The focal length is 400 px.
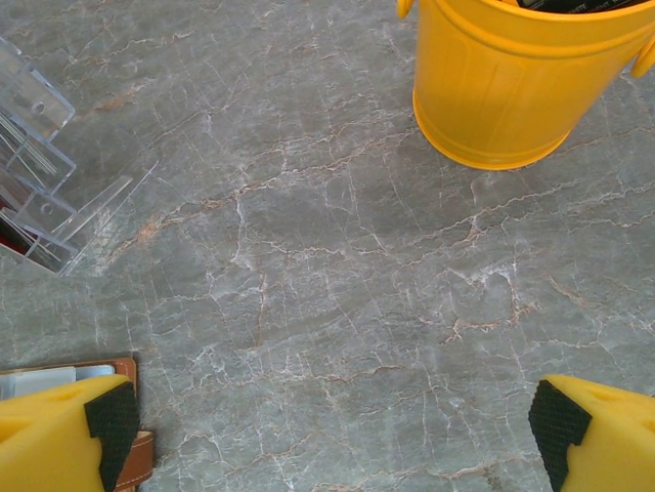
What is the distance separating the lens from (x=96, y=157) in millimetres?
269

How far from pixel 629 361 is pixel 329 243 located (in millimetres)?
162

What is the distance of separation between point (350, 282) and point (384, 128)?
0.09 m

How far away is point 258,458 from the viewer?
0.21 meters

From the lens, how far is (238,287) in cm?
23.4

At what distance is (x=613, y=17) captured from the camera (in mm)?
115

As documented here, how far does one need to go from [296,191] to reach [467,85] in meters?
0.11

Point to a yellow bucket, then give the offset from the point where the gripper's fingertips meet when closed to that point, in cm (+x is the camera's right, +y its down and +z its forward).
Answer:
(512, 83), offset (6.8, -9.5, 5.7)

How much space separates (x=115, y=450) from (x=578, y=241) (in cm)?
22.0

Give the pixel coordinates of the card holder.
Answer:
(136, 455)

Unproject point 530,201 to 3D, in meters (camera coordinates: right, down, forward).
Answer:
(0.108, -0.022, 0.217)

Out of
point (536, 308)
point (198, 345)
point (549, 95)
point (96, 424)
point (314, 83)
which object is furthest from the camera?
point (314, 83)

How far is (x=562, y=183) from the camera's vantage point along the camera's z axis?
21.6 centimetres

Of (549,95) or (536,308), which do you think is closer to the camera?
(549,95)

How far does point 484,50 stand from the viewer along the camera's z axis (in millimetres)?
142

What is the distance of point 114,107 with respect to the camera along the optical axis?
27.5 centimetres

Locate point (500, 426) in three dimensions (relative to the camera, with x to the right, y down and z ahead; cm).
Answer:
(8.4, 9.1, 19.7)

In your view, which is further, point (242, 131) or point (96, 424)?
point (242, 131)

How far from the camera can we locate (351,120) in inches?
9.60
